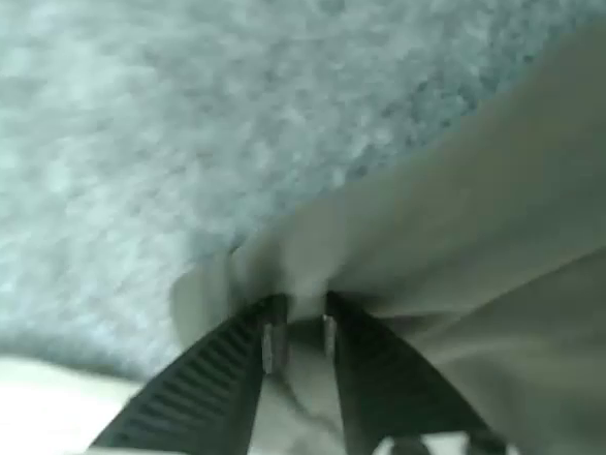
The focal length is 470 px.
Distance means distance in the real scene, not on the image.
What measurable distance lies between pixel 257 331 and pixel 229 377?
0.018 m

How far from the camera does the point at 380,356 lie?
0.103 meters

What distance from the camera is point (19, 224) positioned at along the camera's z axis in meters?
0.131

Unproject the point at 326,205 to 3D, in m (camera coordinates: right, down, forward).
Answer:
(0.006, -0.006, 0.121)

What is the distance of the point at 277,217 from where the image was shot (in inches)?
4.99

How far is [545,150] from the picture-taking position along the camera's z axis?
10.6 cm

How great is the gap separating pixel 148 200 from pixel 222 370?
53 mm

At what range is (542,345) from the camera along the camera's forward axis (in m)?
0.125

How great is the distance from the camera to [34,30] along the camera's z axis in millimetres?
108

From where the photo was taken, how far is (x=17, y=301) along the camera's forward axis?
14.3 centimetres

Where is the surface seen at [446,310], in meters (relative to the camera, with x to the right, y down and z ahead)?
(0.037, 0.022, 0.123)

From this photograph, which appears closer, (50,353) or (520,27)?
(520,27)

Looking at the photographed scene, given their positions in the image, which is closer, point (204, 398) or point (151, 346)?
point (204, 398)

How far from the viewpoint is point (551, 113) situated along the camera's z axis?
0.340 feet

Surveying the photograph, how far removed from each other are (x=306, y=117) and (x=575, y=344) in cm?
9.2

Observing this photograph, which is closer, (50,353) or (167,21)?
(167,21)

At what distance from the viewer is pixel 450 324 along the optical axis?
126 millimetres

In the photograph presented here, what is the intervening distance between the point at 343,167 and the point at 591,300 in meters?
0.071

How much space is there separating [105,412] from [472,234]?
0.123m

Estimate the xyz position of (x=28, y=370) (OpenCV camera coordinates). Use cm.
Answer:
(-8.6, 4.5, 14.7)
